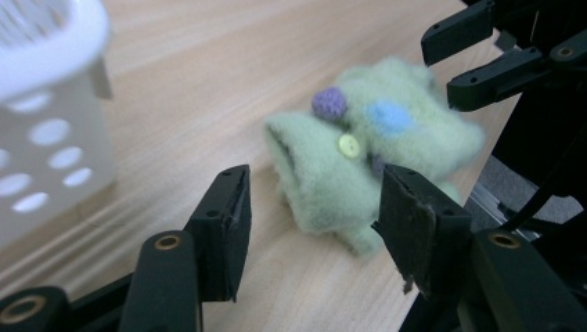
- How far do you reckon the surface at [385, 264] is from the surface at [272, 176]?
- 7.4 centimetres
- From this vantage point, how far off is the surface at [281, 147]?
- 13.6 centimetres
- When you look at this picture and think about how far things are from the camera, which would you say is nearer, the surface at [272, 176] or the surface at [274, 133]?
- The surface at [274, 133]
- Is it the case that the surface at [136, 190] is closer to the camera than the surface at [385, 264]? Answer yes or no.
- Yes
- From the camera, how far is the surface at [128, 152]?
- 13.7 centimetres
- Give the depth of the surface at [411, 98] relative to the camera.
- 15.1 centimetres
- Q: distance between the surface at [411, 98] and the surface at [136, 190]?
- 13.8 centimetres
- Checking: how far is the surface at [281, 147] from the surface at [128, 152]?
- 7.1 centimetres
